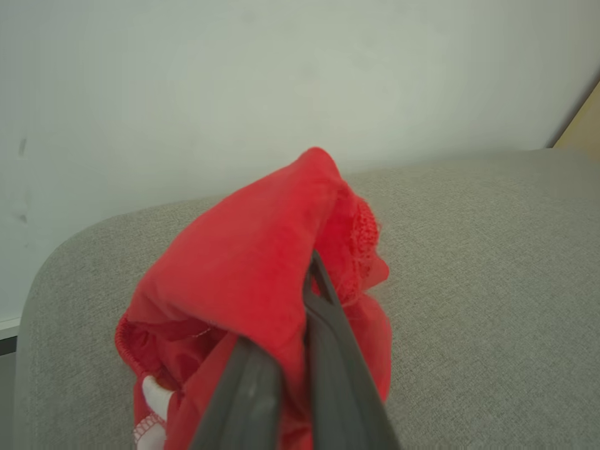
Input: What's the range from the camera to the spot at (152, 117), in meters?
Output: Close to 0.342 m.
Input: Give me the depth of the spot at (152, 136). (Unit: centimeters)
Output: About 35.5 cm.
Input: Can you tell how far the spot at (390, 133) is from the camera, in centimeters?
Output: The depth is 50.0 cm.
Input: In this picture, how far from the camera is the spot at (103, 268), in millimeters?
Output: Estimated at 209 mm.
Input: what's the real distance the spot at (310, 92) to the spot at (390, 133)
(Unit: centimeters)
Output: 16.8 cm
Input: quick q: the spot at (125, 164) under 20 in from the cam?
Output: Yes.
